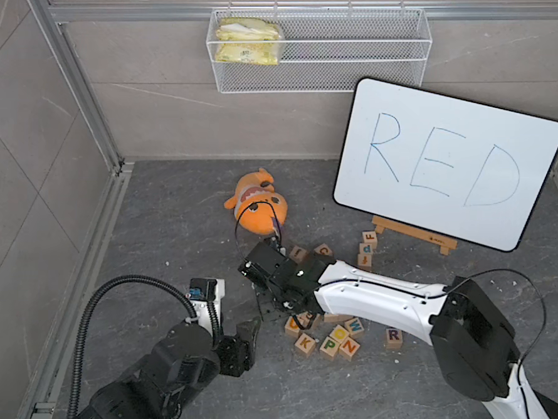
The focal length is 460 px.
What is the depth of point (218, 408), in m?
0.835
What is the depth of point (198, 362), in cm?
54.9
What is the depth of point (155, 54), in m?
1.033
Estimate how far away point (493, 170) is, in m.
0.927
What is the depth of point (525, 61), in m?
1.049
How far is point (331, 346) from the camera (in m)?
0.877
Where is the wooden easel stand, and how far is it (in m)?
(446, 244), 1.010 m
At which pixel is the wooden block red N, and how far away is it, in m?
(349, 347), 0.875 m
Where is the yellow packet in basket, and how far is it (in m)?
(253, 42), 0.894 m
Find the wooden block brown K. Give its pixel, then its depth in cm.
(305, 342), 88.1 cm
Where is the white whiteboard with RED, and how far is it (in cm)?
(411, 157), 97.3 cm
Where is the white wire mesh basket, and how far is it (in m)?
(275, 47), 0.894 m
